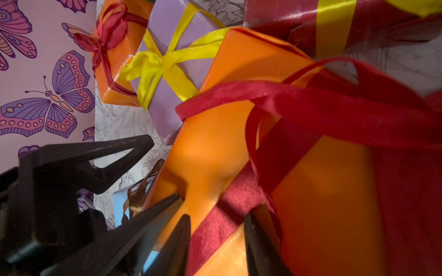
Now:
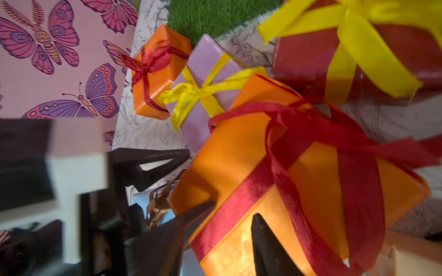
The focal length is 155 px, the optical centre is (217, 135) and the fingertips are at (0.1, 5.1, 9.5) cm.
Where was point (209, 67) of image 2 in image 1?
[173, 27]
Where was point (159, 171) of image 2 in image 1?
[117, 167]
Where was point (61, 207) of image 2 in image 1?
out of view
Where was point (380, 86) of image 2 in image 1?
[399, 5]
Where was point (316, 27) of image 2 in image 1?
out of view
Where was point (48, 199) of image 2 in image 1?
out of view
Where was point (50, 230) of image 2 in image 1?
out of view
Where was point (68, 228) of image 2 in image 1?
out of view
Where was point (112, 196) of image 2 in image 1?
[29, 212]
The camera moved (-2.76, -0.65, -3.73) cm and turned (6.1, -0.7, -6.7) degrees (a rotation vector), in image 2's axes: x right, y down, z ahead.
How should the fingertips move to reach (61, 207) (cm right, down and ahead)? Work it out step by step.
Match in image 1: out of view, so can't triangulate
Depth by eye ≈ 8.3 cm
Right of the camera ≈ -8.4 cm
Down from the camera ≈ 3.6 cm
From the fingertips = (right, down, depth) - fingertips = (-8.4, 3.6, 8.3) - (0.1, 5.1, 9.5) = (-8.5, -1.5, -1.2) cm
Would closing now pinch that exact spot? no
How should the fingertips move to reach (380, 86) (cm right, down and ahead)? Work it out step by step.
Match in image 1: (399, 5)
Lens distortion: small
Without the rotation = (399, 5) rotated by (-6.1, 0.7, 6.7) degrees = (403, 49)
Shift in y = 49 - 86 = -37 px
Pixels from centre = 49 - 135 = -86 px
Depth = (focal length * move down - pixels from centre * move ahead) / shift = (155 * (-0.65) - (-86) * (-3.73)) / (-37) = (-100.75 - 320.78) / (-37) = -421.53 / (-37) = 11.4 cm
Right of the camera ≈ 12.1 cm
Down from the camera ≈ -3.4 cm
From the fingertips = (right, down, depth) - fingertips = (12.1, -3.4, 11.4) - (0.1, 5.1, 9.5) = (12.0, -8.5, 1.9) cm
Would closing now pinch that exact spot? no
